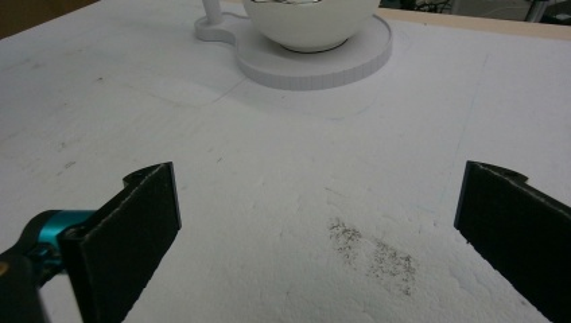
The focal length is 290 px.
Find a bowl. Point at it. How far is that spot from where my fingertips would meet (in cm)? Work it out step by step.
Where the fingertips would meet: pixel (307, 183), depth ~ 11.2 cm
Bowl: pixel (310, 22), depth ~ 24.3 cm
Ahead = object depth - fingertip depth = 24.3 - 11.2 = 13.1 cm
Right of the fingertips ~ 1.3 cm
Down from the fingertips ~ -12.5 cm
Total distance = sqrt(ahead**2 + right**2 + down**2) = sqrt(13.1**2 + 1.3**2 + (-12.5)**2) = 18.2 cm
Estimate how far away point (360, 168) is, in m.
0.197
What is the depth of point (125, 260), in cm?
7.0
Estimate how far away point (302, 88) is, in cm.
26.7
